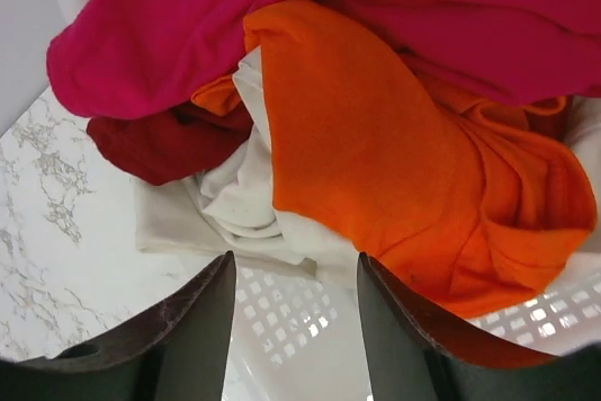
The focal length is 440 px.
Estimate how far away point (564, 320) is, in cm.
19.7
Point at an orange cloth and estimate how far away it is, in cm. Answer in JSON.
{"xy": [431, 175], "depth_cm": 19.5}
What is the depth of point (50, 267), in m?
0.424
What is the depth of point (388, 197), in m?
0.200
